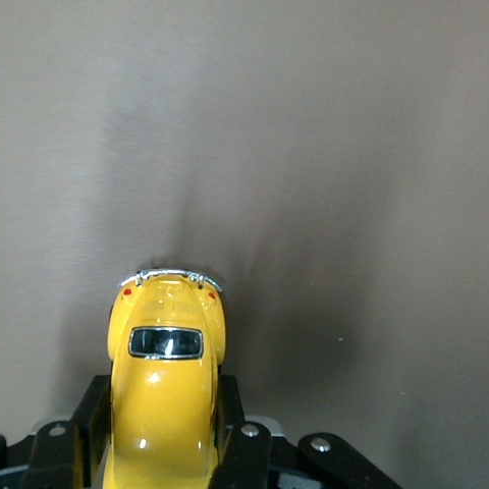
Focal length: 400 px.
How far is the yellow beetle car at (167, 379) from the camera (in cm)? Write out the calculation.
Actual size ≈ 3.9 cm
Edge pixels: (111, 378), (217, 381)
Apparent size = √((217 − 111)² + (381 − 378)²) = 106 px
Distance from the camera = focal length × actual size / apparent size = 400 × 3.9 / 106 = 14.7 cm
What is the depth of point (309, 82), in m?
0.168
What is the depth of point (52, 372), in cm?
17.5
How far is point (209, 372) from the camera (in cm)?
14.3
